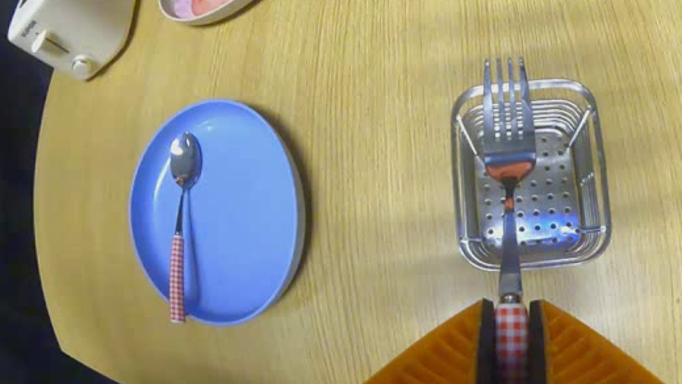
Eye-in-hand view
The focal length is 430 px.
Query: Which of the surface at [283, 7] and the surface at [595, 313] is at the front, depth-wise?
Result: surface at [595, 313]
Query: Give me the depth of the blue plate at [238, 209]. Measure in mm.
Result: 371
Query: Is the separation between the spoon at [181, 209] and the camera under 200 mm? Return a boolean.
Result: false
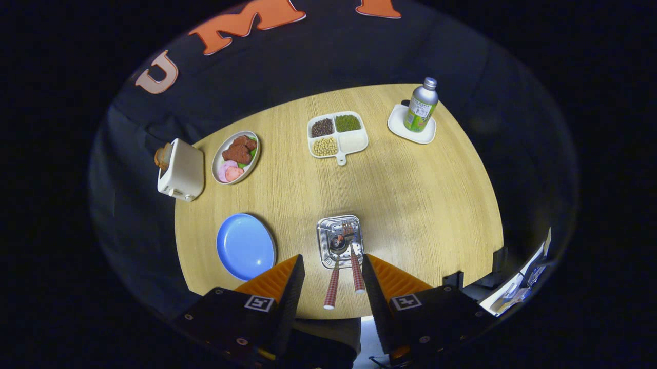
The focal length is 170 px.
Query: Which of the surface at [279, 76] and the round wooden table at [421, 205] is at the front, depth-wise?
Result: round wooden table at [421, 205]
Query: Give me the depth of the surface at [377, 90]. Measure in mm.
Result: 474
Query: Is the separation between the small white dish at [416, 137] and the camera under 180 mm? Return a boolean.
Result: false
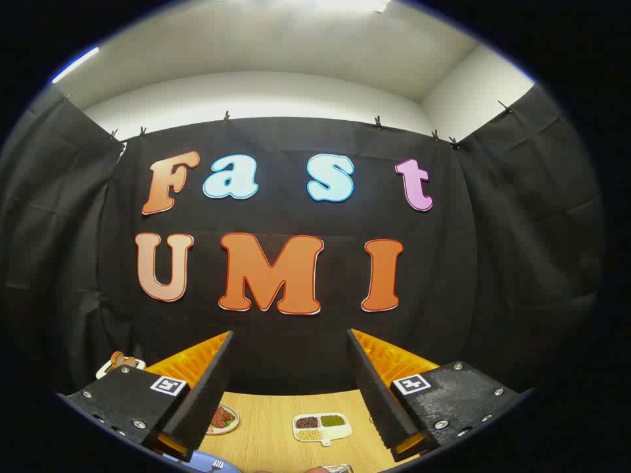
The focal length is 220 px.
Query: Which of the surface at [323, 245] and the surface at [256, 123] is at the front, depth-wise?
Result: surface at [323, 245]
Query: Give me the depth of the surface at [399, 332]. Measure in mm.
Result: 683
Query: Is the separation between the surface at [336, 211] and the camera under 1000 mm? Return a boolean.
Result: true
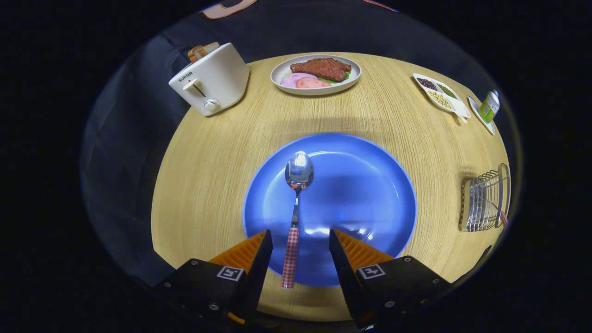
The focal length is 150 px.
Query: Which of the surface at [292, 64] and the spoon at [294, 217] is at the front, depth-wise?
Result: spoon at [294, 217]
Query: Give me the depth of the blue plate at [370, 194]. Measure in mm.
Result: 171
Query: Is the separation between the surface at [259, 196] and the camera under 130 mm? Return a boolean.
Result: false
